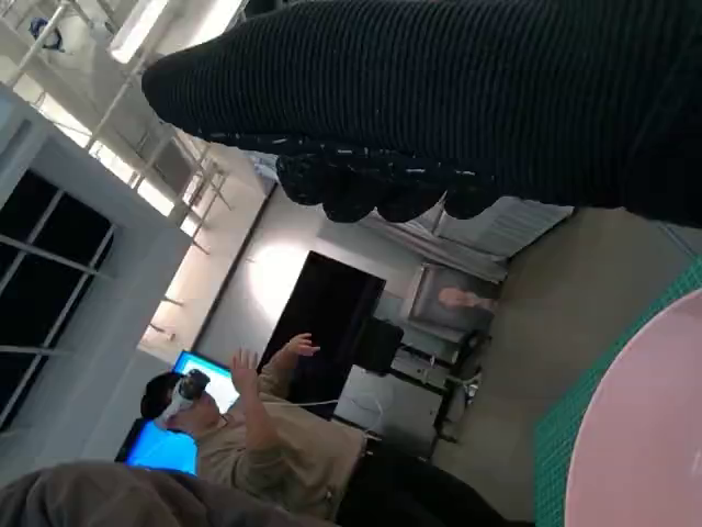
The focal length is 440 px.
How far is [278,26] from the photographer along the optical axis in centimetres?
8.1

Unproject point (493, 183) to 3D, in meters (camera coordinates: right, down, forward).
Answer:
(0.024, -0.013, 0.074)

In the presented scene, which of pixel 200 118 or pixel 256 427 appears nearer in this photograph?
pixel 200 118

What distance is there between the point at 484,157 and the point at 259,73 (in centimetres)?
4.3

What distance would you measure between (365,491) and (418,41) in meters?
1.077

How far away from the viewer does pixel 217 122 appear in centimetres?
8.6

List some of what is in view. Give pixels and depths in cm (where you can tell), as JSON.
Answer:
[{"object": "lit screen", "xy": [202, 368]}, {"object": "person", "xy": [253, 438], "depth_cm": 99.5}]

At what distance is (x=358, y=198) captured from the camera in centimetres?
12.7

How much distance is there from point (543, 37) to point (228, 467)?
1.174 m

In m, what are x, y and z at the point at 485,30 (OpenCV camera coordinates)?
(0.021, -0.035, 0.067)

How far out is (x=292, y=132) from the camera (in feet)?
0.266

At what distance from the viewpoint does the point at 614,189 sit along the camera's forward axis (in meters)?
0.064

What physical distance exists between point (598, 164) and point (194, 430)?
4.287 ft

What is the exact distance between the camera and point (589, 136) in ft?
0.205

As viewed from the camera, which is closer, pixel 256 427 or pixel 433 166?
pixel 433 166

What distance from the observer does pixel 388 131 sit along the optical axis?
7.4cm

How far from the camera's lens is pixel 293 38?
79 millimetres

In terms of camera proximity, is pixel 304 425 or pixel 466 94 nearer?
pixel 466 94
